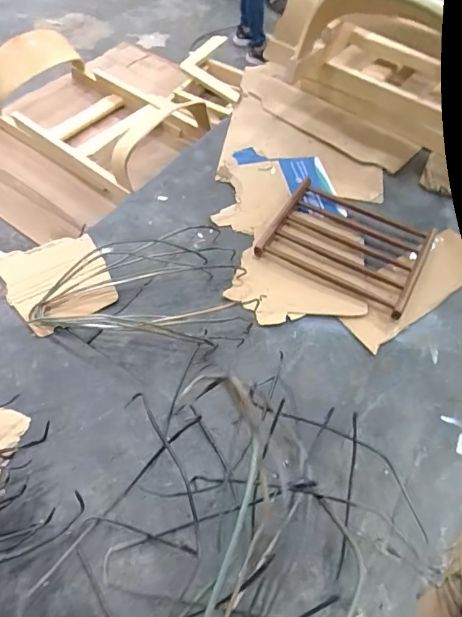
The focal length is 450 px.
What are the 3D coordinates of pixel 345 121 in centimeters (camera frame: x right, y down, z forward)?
(33.4, -54.5, 132.3)

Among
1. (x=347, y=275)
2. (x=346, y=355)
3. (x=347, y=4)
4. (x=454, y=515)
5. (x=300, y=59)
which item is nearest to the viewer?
(x=454, y=515)

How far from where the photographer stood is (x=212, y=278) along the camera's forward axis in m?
1.016

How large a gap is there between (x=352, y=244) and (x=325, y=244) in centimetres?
6.6

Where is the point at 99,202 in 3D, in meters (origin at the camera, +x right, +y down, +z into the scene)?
(-0.552, -0.443, 1.897)

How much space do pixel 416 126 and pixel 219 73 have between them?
1260 mm

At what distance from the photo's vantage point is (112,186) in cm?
186.6

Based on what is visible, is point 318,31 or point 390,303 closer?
point 390,303

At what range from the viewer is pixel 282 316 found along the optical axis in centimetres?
96.7

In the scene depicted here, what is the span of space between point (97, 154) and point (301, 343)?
1370 mm

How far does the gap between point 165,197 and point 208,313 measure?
1.367ft

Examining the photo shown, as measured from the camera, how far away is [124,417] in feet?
2.711

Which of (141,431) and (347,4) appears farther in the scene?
(347,4)

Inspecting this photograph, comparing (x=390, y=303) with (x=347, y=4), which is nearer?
(x=390, y=303)

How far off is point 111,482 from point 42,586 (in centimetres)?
17.2

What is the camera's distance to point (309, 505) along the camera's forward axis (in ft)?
2.485

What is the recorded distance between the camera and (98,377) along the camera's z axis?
34.74 inches

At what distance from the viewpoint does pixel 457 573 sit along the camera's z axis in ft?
3.831

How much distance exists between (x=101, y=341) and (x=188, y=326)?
7.44 inches

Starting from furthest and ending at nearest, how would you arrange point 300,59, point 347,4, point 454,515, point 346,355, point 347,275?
point 300,59, point 347,4, point 347,275, point 346,355, point 454,515

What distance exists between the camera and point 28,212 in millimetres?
1990

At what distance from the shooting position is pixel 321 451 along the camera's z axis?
810mm

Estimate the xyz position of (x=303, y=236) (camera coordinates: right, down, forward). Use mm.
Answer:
(174, -173, 1091)
